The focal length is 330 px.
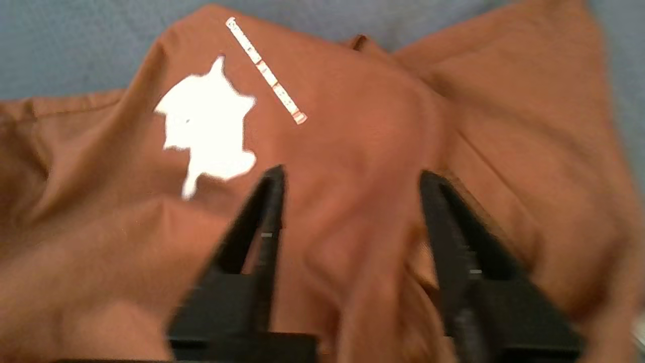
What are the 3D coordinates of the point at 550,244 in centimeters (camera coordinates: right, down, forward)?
(10.8, 3.0, 15.4)

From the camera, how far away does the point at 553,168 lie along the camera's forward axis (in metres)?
0.15

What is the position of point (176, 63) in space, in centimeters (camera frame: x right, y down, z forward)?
(-8.5, -6.8, 18.5)

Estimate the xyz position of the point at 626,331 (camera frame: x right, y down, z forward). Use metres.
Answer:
(0.134, 0.066, 0.143)

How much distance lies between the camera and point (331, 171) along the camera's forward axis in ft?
0.48

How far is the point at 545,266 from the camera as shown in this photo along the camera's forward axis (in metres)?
0.15

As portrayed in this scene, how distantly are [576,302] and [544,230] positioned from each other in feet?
0.12

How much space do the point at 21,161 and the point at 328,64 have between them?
0.21m

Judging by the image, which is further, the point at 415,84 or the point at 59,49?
the point at 59,49

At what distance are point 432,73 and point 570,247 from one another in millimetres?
108

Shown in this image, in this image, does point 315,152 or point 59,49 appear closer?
point 315,152

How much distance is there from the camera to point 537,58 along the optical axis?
160mm

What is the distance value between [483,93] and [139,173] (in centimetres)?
18.3

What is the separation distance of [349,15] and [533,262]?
16.4 centimetres

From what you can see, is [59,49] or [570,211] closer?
[570,211]

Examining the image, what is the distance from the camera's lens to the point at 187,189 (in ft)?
0.54

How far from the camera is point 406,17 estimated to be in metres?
0.18

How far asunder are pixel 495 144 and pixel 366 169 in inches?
2.76

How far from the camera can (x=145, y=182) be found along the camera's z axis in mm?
169

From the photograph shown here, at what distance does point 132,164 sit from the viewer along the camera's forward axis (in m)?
0.17

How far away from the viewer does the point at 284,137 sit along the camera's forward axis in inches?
6.04
